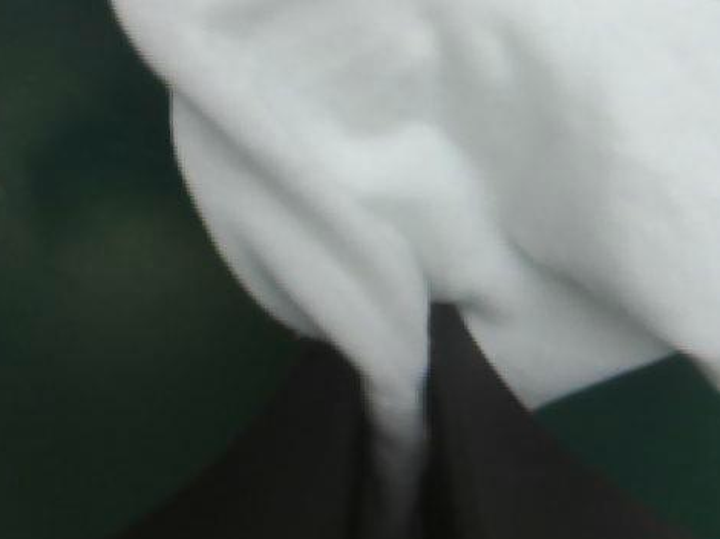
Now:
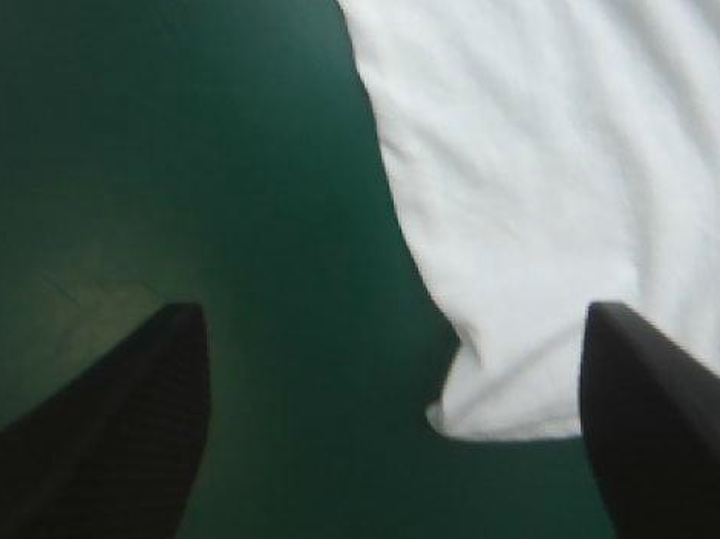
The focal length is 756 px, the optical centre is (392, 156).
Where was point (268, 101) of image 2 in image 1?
out of view
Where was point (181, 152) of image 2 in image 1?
out of view
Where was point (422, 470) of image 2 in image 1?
out of view
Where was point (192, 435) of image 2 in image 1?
on the gripper
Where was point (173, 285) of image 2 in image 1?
out of view
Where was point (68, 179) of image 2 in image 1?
out of view
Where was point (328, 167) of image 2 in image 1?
out of view
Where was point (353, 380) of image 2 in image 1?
out of view
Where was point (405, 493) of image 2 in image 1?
out of view
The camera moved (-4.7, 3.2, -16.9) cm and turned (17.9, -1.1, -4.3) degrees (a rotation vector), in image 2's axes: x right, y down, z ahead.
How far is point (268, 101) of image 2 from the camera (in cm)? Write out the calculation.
Match in image 1: out of view, so can't triangulate
Depth: about 26.1 cm
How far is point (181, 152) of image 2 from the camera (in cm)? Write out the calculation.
Match in image 1: out of view, so can't triangulate
Depth: about 26.3 cm
